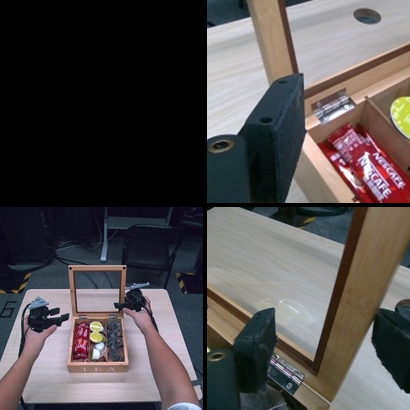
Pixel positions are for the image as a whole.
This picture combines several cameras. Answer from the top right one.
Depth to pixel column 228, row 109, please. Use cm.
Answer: 34.6 cm or so.
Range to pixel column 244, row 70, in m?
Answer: Maybe 0.388 m.
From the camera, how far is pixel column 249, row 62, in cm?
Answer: Roughly 39.8 cm.
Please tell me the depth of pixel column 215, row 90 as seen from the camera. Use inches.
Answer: Maybe 14.3 in.
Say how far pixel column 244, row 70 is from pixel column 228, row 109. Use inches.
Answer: That's roughly 2.6 in.
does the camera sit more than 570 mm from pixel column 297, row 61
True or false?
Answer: False.
